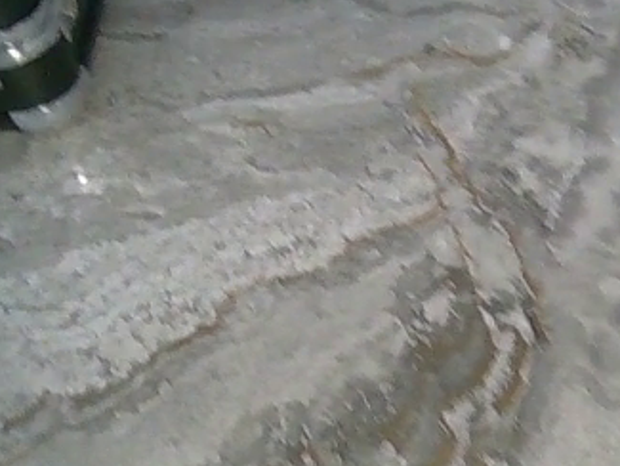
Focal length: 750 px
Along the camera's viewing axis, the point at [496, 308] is 16.3 cm out.
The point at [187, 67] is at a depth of 20.9 cm.
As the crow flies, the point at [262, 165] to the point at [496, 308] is 6.8 cm.
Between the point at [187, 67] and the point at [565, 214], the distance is 10.8 cm.
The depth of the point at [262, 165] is 18.9 cm.
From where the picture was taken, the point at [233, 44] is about 21.3 cm away.
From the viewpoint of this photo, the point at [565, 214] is 17.5 cm away.
